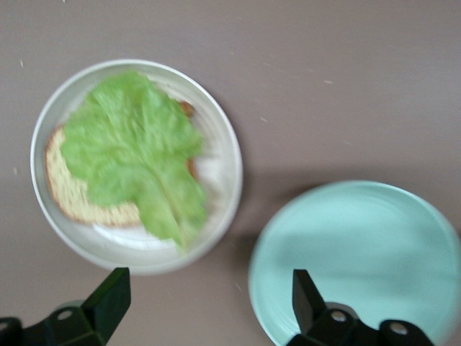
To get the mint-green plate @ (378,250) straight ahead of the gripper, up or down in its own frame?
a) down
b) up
a
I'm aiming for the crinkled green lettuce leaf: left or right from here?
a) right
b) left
b
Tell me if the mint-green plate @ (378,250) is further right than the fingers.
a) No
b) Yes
b
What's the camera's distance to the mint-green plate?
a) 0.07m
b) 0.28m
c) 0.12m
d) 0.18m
b
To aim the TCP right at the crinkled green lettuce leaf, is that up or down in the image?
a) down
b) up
b
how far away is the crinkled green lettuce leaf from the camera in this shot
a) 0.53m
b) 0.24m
b
